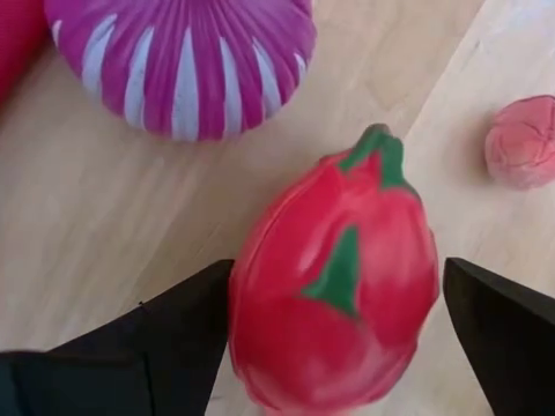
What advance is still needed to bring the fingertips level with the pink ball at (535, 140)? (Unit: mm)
Still 24 millimetres.

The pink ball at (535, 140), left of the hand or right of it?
I'm going with right.

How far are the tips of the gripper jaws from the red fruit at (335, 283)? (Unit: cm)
Around 2.7 centimetres, I'd say.

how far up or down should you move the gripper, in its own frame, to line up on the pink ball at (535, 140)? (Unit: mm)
It's 35 millimetres up in the gripper's frame.

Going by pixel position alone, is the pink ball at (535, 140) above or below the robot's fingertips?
In the picture, the pink ball at (535, 140) is above the robot's fingertips.

